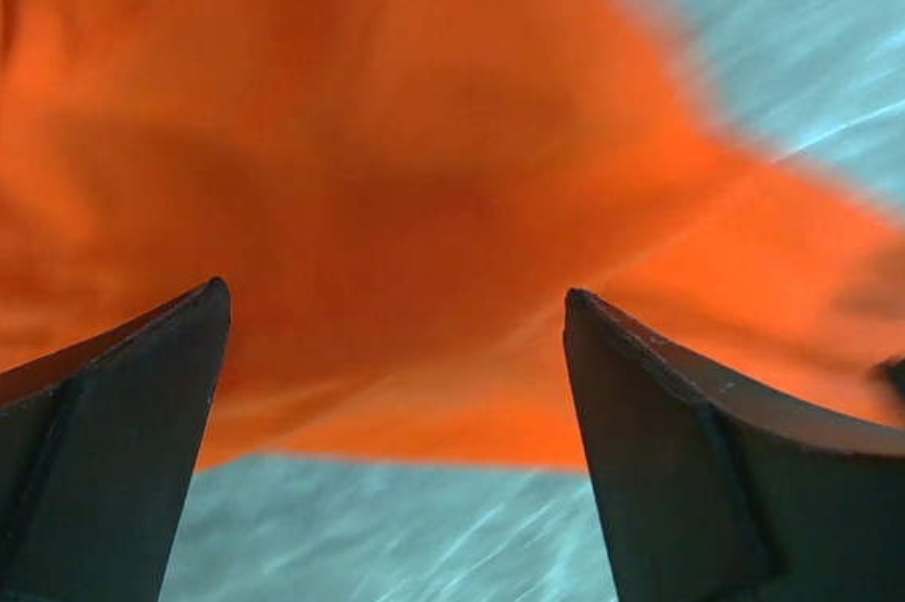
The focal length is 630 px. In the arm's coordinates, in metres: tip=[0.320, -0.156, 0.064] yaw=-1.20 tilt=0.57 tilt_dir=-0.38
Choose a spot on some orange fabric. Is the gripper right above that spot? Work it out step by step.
Orange fabric: at (316, 69)
Where the gripper would land: (333, 212)
Offset right in the picture ≈ -0.003 m
Offset up in the picture ≈ 0.044 m
Picture right, in the arm's axes = (cos(yaw), sin(yaw)) = (cos(-1.20), sin(-1.20)) = (0.362, -0.932)
Picture up, in the arm's axes = (-sin(yaw), cos(yaw)) = (0.932, 0.362)
Move = offset right × picture right + offset up × picture up = -0.003 × (0.362, -0.932) + 0.044 × (0.932, 0.362) = (0.040, 0.019) m
Target = tip + move = (0.320, -0.156) + (0.040, 0.019) = (0.360, -0.137) m
Distance to move = √(0.040² + 0.019²) = 0.044 m
Lined up (within 0.02 m)? 0.044 ≥ 0.02, so no
